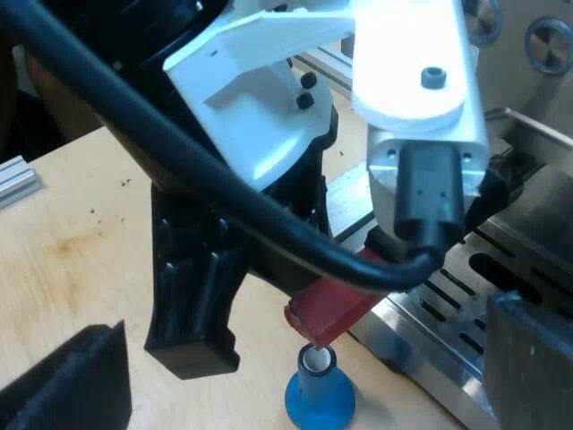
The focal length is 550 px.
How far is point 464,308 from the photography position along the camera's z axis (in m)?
0.379

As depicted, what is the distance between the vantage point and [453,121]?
0.132 metres

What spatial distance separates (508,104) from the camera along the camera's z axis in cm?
22.5

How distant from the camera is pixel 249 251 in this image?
0.179 m

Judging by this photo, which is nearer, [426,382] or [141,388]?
[426,382]

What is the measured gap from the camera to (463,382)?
34.8cm

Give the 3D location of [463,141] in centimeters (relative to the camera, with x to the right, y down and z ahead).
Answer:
(4.0, -2.0, 13.1)

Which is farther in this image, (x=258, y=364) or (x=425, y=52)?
(x=258, y=364)

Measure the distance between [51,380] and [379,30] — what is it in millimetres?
113

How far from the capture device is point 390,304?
387mm

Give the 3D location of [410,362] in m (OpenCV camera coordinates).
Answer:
(0.080, 0.094, 0.378)

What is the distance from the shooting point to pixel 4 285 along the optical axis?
0.494 metres

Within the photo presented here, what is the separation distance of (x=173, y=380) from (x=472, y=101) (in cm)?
34.8

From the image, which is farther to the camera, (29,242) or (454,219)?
(29,242)

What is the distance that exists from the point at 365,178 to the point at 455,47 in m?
0.339

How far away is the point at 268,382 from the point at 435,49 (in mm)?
324

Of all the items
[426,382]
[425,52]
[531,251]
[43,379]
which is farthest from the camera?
[531,251]

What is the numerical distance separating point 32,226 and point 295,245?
0.510 m

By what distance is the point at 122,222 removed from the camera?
53.5cm

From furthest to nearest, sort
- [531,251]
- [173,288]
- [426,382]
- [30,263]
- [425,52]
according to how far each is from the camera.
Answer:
1. [30,263]
2. [531,251]
3. [426,382]
4. [173,288]
5. [425,52]

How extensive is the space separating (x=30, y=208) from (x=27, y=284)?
0.099 m

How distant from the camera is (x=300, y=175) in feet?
0.626

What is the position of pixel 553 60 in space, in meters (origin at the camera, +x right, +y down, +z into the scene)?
(0.093, -0.059, 0.199)
